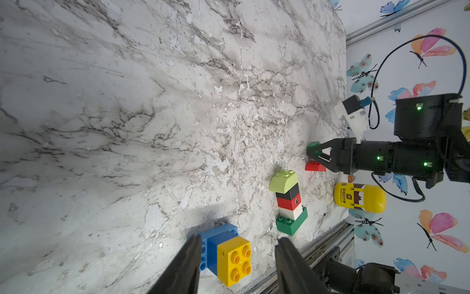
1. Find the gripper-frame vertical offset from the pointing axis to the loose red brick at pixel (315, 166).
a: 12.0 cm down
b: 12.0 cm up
a: 12.0 cm down
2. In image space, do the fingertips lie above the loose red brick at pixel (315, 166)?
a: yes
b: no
b: no
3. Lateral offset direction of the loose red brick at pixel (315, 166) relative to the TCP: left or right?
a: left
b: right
b: right
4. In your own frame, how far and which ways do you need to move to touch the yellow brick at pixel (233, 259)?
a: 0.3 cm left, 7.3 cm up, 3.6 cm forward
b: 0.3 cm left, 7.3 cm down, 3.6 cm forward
b: 0.3 cm left, 7.3 cm down, 3.6 cm forward
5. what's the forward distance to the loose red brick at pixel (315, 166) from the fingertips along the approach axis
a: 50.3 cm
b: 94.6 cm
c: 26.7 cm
c: 26.7 cm
